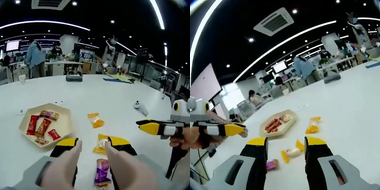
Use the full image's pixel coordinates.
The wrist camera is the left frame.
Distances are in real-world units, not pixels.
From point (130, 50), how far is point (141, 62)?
4118 millimetres

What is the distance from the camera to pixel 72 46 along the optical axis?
15.553 feet

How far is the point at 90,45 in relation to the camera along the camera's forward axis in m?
5.244

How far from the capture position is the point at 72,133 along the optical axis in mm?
262

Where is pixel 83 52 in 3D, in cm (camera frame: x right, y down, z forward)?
(-75.5, -292.4, 523.5)

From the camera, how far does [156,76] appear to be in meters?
4.170

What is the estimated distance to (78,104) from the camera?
443 mm

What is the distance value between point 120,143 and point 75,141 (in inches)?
2.11

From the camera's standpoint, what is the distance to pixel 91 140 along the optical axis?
0.831ft

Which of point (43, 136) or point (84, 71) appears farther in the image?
point (84, 71)

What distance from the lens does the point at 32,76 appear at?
190.2 cm

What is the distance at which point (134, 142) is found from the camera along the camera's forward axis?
0.843ft

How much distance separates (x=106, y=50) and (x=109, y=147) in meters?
1.547

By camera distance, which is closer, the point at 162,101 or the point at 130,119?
the point at 130,119

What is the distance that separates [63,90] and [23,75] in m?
0.438

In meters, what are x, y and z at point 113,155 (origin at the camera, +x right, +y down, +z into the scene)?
(0.019, 0.060, 0.067)

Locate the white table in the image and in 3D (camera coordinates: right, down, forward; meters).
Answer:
[93,91], at (-0.013, -0.025, 0.633)

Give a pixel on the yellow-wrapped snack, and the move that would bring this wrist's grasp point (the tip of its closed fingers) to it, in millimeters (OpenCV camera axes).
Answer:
(101,143), offset (28, 95, 106)

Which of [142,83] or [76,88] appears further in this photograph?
[142,83]
